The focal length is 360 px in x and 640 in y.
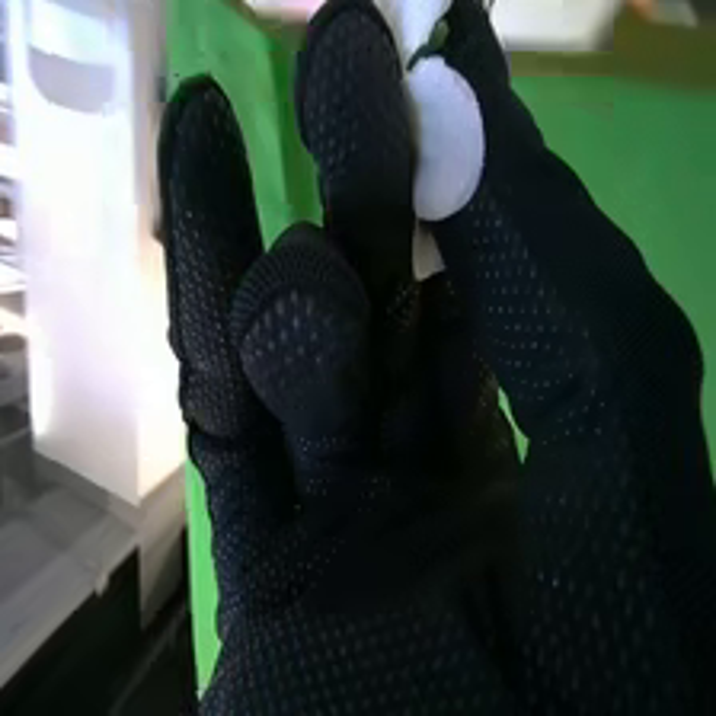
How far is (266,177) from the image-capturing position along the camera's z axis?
2.642 feet

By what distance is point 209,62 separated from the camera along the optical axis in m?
0.788

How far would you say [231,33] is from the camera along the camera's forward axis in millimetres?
771

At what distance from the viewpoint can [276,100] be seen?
776 millimetres

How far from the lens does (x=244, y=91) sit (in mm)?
783

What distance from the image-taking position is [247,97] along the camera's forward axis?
0.785 meters

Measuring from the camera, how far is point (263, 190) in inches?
31.85

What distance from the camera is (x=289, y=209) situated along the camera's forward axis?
2.651 feet

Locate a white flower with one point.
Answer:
(445, 142)
